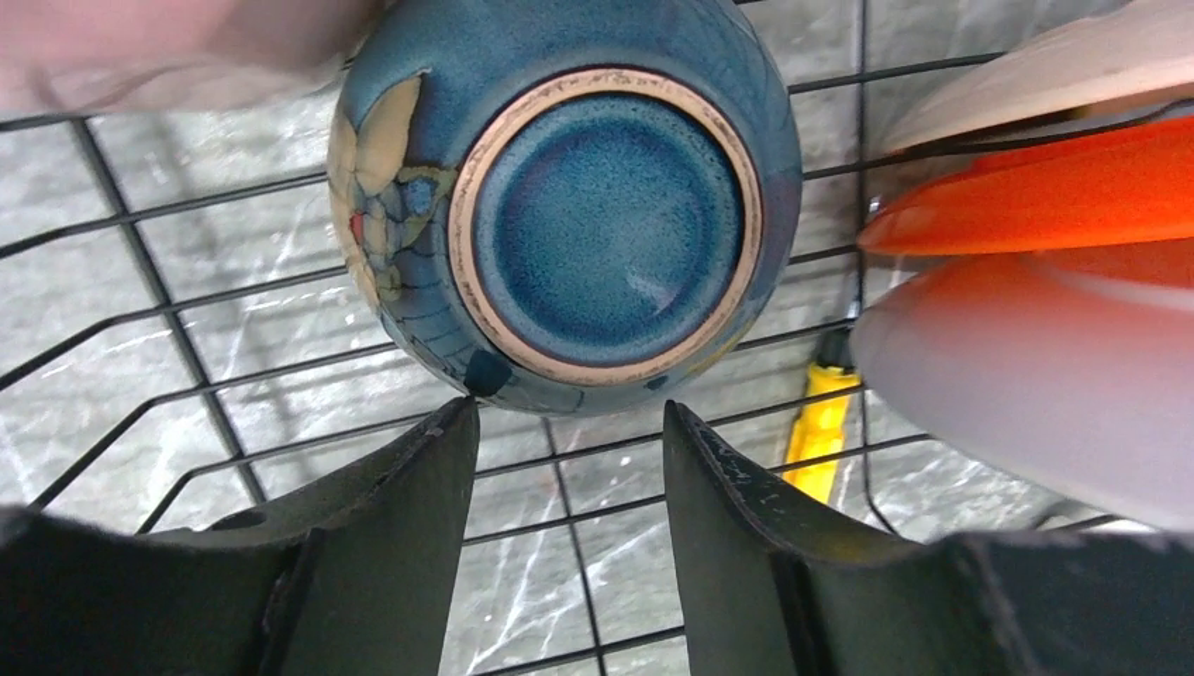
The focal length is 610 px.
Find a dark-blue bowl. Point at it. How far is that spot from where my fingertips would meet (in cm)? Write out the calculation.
Where the fingertips would meet: pixel (570, 413), depth ≈ 14.9 cm
Dark-blue bowl: pixel (565, 148), depth ≈ 10.7 cm
Forward = object depth - fingertip depth = 10.7 - 14.9 = -4.2 cm
Right of the fingertips ≈ 0.1 cm
Down from the fingertips ≈ -5.1 cm
Total distance = √(forward² + right² + down²) = √((-4.2)² + 0.1² + (-5.1)²) = 6.6 cm
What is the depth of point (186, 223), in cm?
18.5
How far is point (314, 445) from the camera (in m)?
0.218
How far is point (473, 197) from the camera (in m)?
0.105
